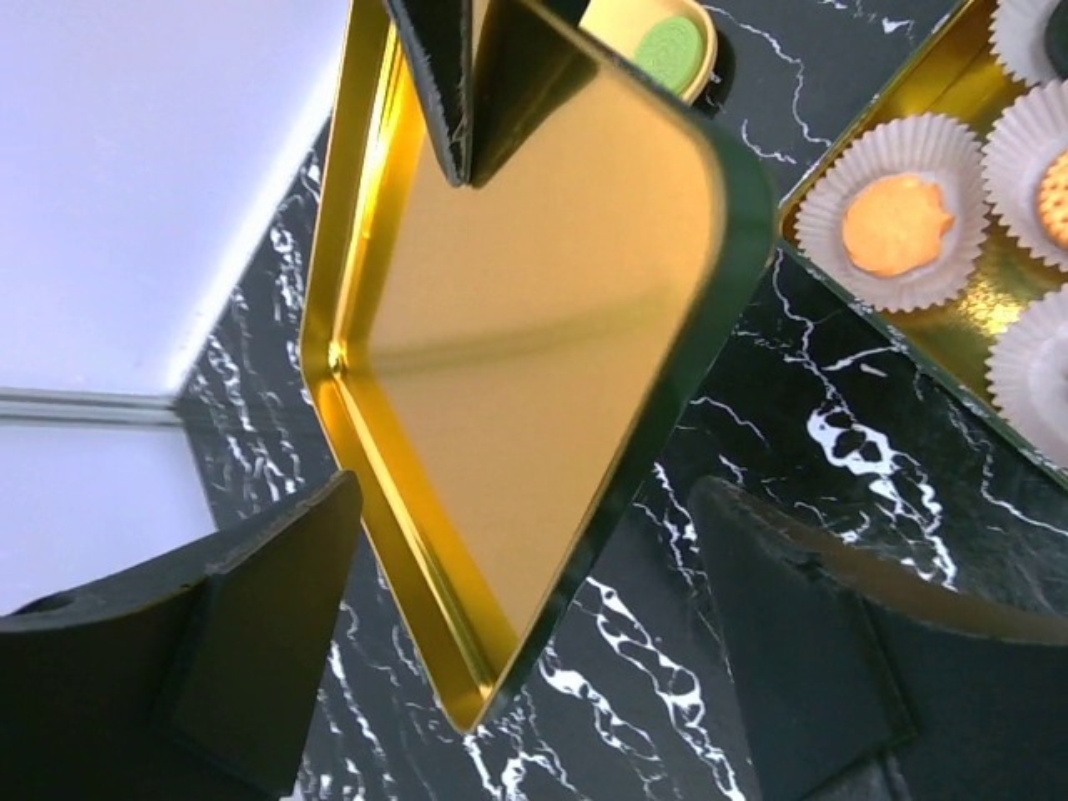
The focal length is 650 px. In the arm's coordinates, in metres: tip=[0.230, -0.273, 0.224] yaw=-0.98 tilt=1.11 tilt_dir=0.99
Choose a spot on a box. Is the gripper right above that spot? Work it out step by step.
Box: pixel (988, 304)
Where the gripper would land: (801, 482)
Error right in the image ≈ 0.082 m
Error up in the image ≈ 0.072 m
Image right, in the arm's axes = (cos(yaw), sin(yaw)) = (cos(-0.98), sin(-0.98)) = (0.557, -0.830)
Image up, in the arm's axes = (-sin(yaw), cos(yaw)) = (0.830, 0.557)
Move = error right × image right + error up × image up = 0.082 × (0.557, -0.830) + 0.072 × (0.830, 0.557) = (0.105, -0.028) m
Target = tip + move = (0.230, -0.273) + (0.105, -0.028) = (0.335, -0.301) m
Distance to move = √(0.105² + (-0.028)²) = 0.109 m
Lined up (within 0.02 m)? 0.109 ≥ 0.02, so no
